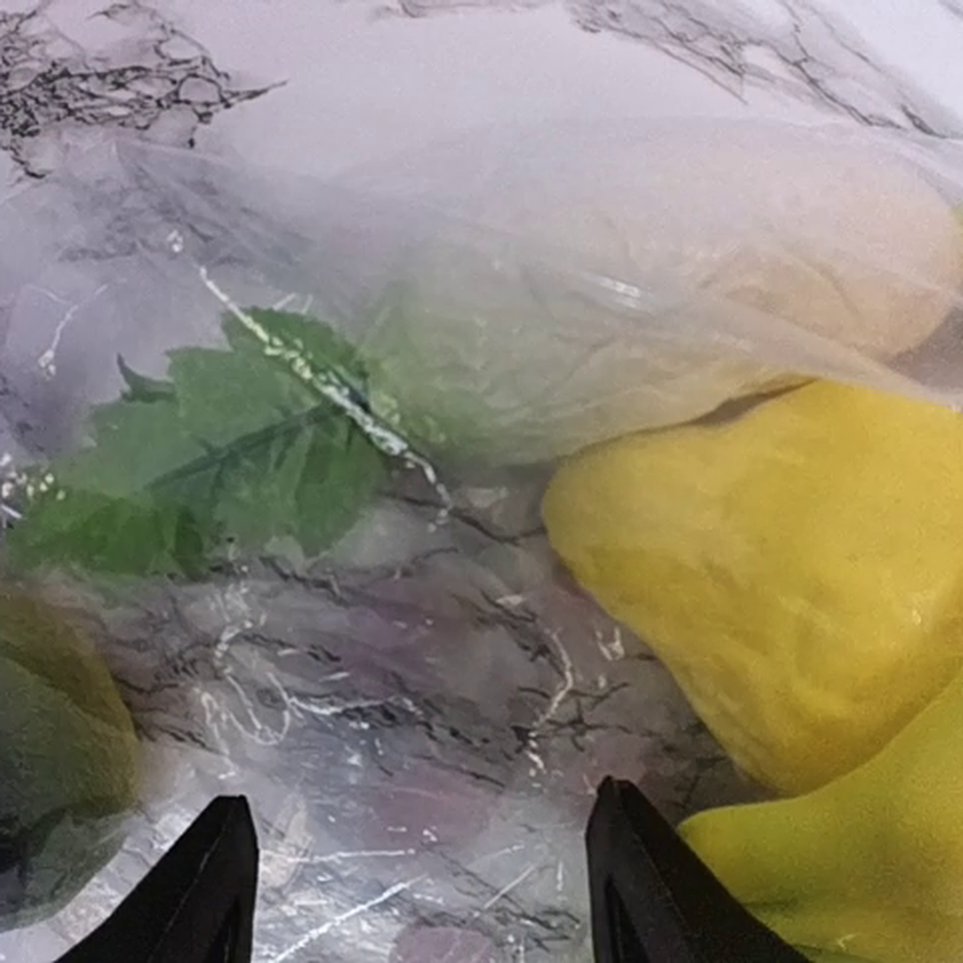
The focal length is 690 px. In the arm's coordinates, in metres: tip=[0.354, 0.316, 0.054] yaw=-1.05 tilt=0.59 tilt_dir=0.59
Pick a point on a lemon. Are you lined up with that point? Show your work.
Lemon: pixel (785, 572)
Spot straight below the gripper: (429, 749)
Gap right in the picture ≈ 0.052 m
Gap up in the picture ≈ 0.036 m
Picture right, in the arm's axes = (cos(yaw), sin(yaw)) = (cos(-1.05), sin(-1.05)) = (0.498, -0.867)
Picture up, in the arm's axes = (-sin(yaw), cos(yaw)) = (0.867, 0.498)
Move = gap right × picture right + gap up × picture up = 0.052 × (0.498, -0.867) + 0.036 × (0.867, 0.498) = (0.057, -0.027) m
Target = tip + move = (0.354, 0.316) + (0.057, -0.027) = (0.411, 0.289) m
Distance to move = √(0.057² + (-0.027)²) = 0.063 m
Lined up (within 0.02 m)? 0.063 ≥ 0.02, so no
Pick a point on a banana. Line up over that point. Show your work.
Banana: pixel (905, 821)
Spot straight below the gripper: (429, 749)
Gap right in the picture ≈ 0.056 m
Gap up in the picture ≈ 0.007 m (measured in the arm's xy plane; from this camera angle, the point appears below the landing spot)
Picture right, in the arm's axes = (cos(yaw), sin(yaw)) = (cos(-1.05), sin(-1.05)) = (0.498, -0.867)
Picture up, in the arm's axes = (-sin(yaw), cos(yaw)) = (0.867, 0.498)
Move = gap right × picture right + gap up × picture up = 0.056 × (0.498, -0.867) + 0.007 × (0.867, 0.498) = (0.034, -0.045) m
Target = tip + move = (0.354, 0.316) + (0.034, -0.045) = (0.388, 0.271) m
Distance to move = √(0.034² + (-0.045)²) = 0.056 m
Lined up to begin with (within 0.02 m)? 0.056 ≥ 0.02, so no
